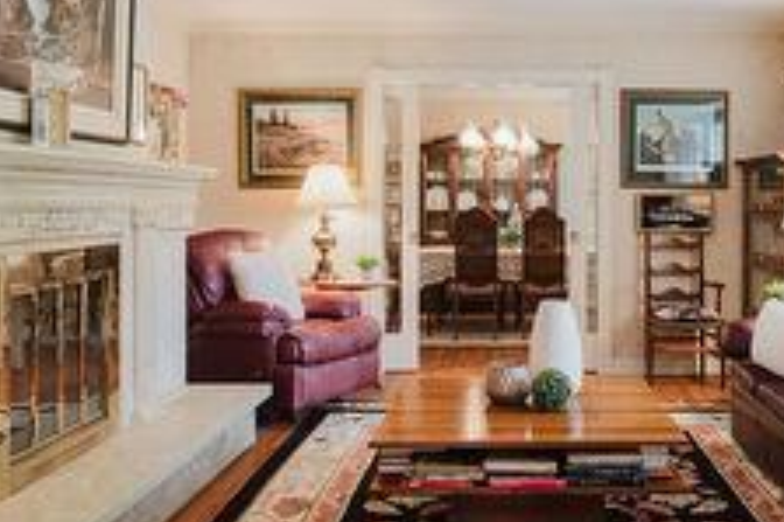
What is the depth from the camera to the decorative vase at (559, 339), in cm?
342.0
